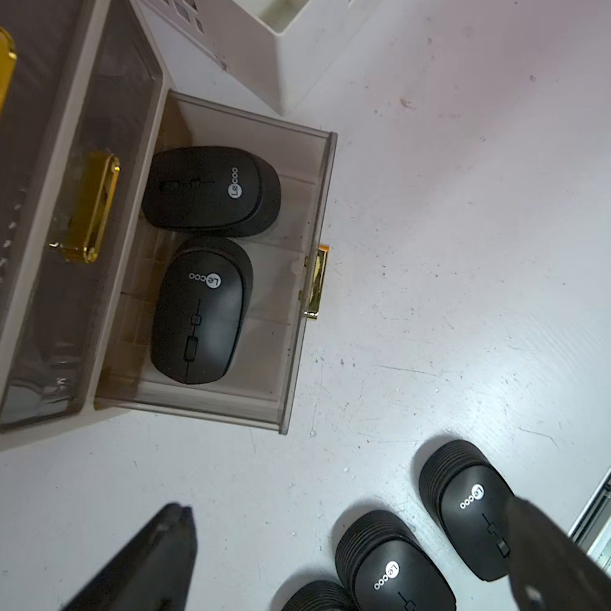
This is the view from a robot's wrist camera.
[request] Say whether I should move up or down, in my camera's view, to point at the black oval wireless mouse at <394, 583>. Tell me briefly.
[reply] The answer is down.
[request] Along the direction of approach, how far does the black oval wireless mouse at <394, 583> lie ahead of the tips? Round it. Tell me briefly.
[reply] 11 cm along the approach axis.
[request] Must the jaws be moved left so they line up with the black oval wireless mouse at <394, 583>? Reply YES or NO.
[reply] NO
